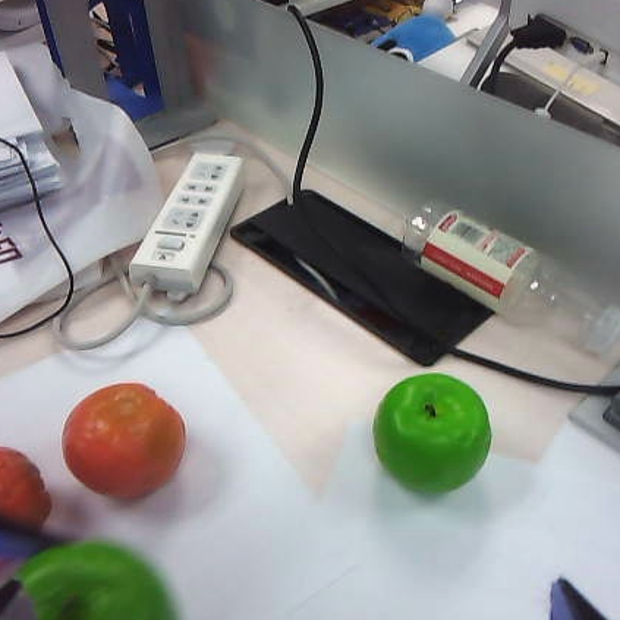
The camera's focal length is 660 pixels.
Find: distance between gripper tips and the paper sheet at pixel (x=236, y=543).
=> about 0.378 metres
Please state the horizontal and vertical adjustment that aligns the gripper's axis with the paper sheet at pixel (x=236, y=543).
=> left 0.074 metres and down 0.278 metres
